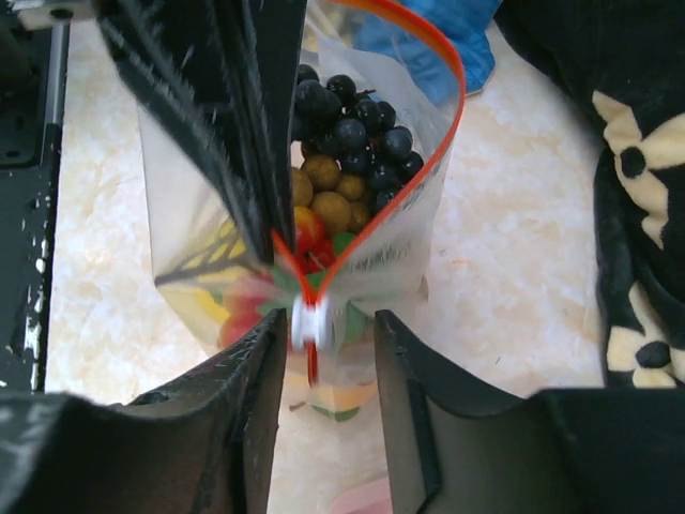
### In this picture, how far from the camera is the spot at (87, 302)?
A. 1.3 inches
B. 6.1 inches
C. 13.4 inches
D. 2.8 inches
C.

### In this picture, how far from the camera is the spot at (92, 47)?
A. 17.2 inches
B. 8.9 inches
A.

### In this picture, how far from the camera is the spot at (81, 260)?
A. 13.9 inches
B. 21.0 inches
A.

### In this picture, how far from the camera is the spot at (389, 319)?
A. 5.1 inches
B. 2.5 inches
A.

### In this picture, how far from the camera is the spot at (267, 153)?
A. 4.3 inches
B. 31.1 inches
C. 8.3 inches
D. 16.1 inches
A.

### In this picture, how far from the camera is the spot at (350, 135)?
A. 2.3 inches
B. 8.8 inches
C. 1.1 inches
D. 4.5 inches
B.

